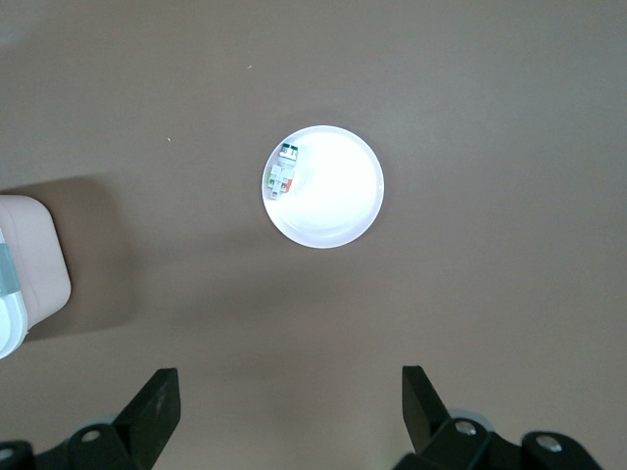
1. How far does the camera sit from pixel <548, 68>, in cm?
About 55.0 centimetres.
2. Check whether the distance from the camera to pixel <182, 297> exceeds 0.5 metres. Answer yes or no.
yes
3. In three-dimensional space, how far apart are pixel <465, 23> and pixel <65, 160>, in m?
The distance is about 0.652 metres.
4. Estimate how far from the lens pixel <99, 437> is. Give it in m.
It's roughly 0.103 metres from the lens.
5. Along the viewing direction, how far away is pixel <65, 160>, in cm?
I'd say 60.5 centimetres.
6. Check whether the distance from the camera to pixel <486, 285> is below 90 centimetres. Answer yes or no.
yes
